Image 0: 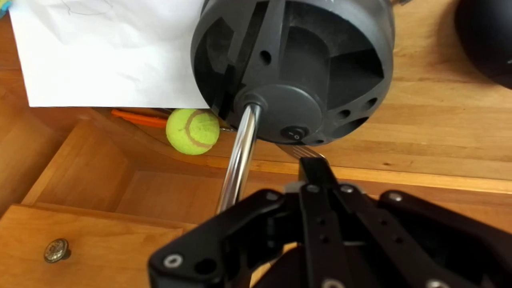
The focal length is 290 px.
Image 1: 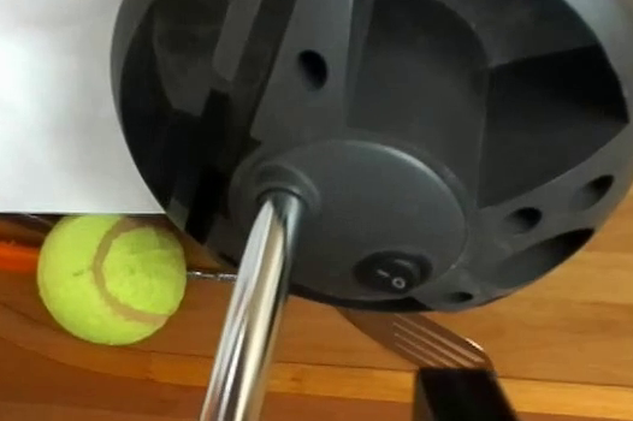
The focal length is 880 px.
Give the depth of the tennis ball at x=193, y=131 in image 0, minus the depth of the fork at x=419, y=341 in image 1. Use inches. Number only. -3.0
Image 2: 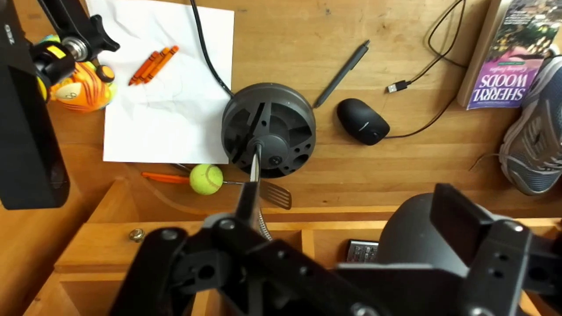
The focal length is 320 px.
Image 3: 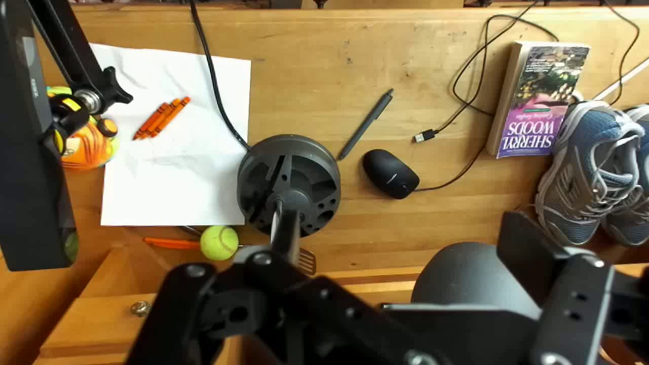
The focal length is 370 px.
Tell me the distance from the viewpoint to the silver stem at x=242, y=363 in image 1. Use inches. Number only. 8.1
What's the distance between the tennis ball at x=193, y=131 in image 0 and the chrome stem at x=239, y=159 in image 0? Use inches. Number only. 6.3
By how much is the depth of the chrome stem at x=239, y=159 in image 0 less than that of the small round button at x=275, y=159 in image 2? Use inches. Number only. 13.7
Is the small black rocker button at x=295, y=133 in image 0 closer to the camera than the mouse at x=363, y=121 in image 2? yes
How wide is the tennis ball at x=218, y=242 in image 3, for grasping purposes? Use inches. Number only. 2.5
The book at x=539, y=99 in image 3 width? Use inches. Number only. 4.0
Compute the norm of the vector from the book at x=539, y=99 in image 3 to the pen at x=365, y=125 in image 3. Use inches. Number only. 10.2
